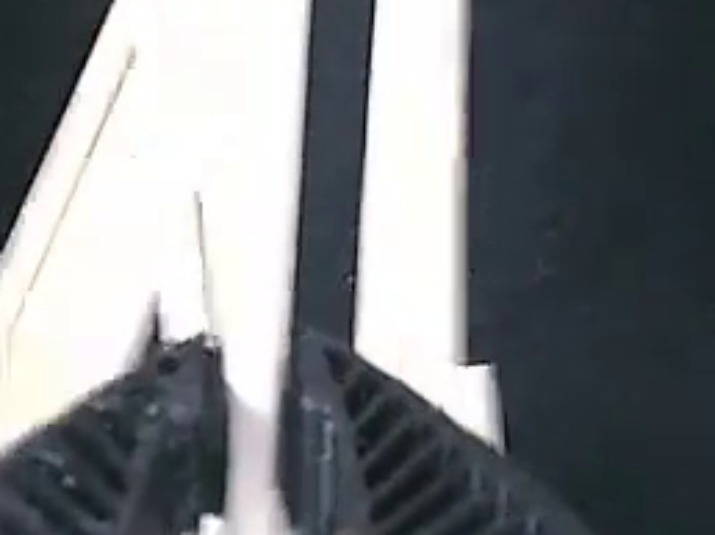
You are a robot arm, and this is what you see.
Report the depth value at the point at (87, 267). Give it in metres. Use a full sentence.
Measured from the camera, the point at (87, 267) is 0.176 metres away.
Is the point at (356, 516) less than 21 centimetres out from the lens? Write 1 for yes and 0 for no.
1
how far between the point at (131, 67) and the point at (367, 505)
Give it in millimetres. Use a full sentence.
In the real scene, the point at (131, 67) and the point at (367, 505) are separated by 94 millimetres, point to point.
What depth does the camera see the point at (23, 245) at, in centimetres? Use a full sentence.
The estimated depth of the point at (23, 245) from the camera is 18.2 centimetres.
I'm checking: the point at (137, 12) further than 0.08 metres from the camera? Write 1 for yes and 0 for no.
1
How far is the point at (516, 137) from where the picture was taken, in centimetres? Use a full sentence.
In camera coordinates, the point at (516, 137) has a depth of 18.9 centimetres.
